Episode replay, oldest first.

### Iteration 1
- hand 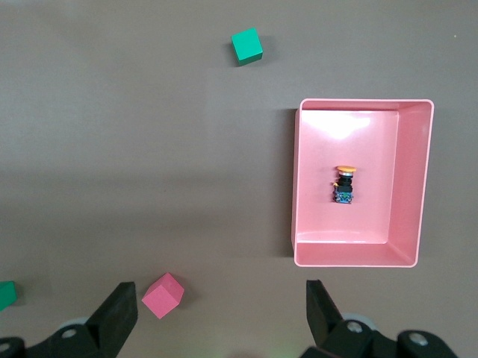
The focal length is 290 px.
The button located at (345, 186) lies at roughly 60.8 centimetres from the camera.

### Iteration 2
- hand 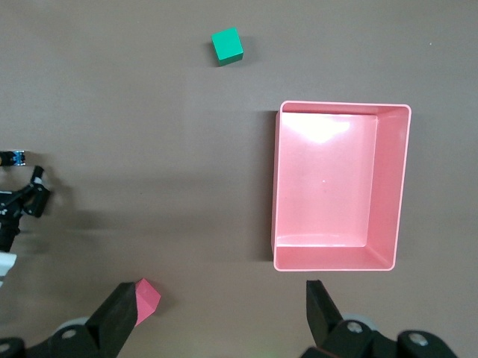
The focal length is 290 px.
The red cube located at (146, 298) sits 61.1 centimetres from the camera.
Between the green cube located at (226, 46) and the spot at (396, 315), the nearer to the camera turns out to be the green cube located at (226, 46).
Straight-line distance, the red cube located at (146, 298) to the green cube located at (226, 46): 53.7 centimetres.
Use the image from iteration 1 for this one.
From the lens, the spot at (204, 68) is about 60.5 centimetres away.

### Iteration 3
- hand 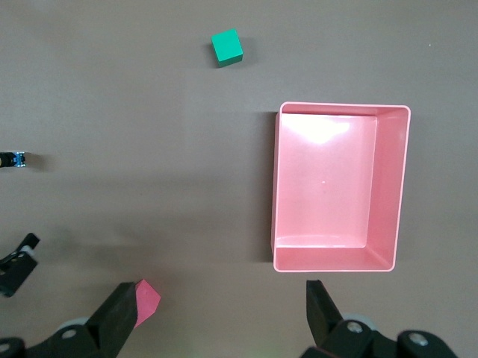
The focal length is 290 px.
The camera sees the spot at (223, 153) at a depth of 61.8 centimetres.
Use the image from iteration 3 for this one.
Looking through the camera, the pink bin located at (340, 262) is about 59.3 centimetres away.

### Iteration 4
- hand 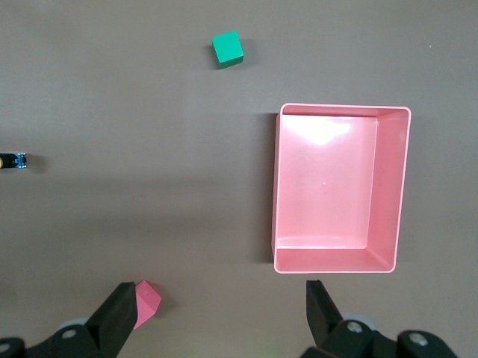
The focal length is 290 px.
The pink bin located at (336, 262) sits 59.7 centimetres from the camera.
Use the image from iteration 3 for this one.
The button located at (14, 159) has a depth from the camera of 56.9 centimetres.
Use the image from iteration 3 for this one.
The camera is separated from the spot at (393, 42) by 59.3 centimetres.
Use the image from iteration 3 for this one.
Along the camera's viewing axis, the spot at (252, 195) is 63.3 centimetres out.
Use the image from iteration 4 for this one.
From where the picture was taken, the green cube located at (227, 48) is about 54.3 centimetres away.
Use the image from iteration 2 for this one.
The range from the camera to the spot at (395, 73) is 60.1 centimetres.
